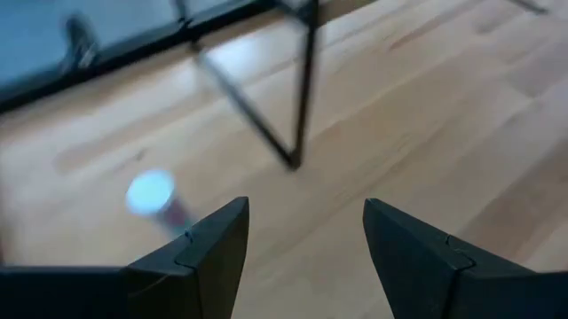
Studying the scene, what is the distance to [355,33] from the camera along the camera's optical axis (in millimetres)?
339

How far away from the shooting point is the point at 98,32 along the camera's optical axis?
1.060ft

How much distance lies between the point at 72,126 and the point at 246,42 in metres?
0.194

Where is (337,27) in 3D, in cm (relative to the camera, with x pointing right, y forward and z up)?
(6.2, 34.2, 16.0)

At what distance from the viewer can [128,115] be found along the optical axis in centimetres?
26.9

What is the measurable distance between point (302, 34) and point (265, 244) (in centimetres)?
24.6

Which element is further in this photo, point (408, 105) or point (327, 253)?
point (408, 105)

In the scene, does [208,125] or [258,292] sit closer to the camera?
[258,292]

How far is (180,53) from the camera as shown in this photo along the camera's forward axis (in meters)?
0.313

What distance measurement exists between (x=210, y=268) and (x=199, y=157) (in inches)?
7.73

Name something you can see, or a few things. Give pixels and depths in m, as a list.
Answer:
- reddish bottle (152,192): 0.166 m

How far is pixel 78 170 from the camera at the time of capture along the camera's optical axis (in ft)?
0.784

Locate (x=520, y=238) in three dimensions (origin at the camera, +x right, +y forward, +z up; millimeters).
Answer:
(182, 221, -60)

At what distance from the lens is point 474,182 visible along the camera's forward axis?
24.4 centimetres

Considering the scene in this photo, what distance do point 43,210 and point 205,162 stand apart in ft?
0.421

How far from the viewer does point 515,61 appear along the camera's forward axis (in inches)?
12.67

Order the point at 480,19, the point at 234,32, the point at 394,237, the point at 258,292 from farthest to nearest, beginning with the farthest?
1. the point at 480,19
2. the point at 234,32
3. the point at 258,292
4. the point at 394,237

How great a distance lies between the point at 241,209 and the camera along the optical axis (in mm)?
92
